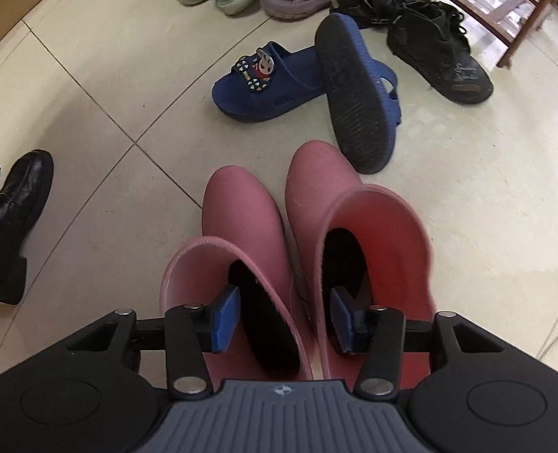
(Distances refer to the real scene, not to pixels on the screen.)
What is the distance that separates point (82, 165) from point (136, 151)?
9.7 cm

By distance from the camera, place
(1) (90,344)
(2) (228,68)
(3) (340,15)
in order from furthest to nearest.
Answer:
1. (2) (228,68)
2. (3) (340,15)
3. (1) (90,344)

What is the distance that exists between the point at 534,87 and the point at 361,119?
1.128 feet

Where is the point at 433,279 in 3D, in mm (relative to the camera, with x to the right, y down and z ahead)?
(172, 60, 322)

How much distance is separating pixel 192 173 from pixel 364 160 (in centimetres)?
20.2

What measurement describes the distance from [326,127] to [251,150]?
0.094 meters

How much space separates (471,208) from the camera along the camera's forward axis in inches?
13.05

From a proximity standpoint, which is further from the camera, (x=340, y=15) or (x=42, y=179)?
(x=42, y=179)

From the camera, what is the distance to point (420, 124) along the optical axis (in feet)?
1.170

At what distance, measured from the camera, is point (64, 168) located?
394mm

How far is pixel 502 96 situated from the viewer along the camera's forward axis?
13.93 inches

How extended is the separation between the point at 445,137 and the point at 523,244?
6.77 inches

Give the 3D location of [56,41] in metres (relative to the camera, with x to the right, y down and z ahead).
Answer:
(-0.476, -0.387, 0.464)

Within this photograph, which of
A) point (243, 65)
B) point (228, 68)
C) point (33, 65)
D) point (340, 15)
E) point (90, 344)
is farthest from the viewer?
point (33, 65)

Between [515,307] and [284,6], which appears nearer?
[515,307]

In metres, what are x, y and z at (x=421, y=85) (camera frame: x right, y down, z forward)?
(0.190, -0.189, 0.366)

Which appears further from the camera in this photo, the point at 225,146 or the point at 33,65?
the point at 33,65

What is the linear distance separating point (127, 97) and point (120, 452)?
474mm

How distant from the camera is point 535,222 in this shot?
318 millimetres

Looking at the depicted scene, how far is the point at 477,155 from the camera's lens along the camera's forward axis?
1.122ft

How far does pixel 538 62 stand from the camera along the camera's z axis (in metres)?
0.359

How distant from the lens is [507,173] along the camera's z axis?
33.4cm

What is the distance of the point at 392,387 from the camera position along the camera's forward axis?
2.15 inches
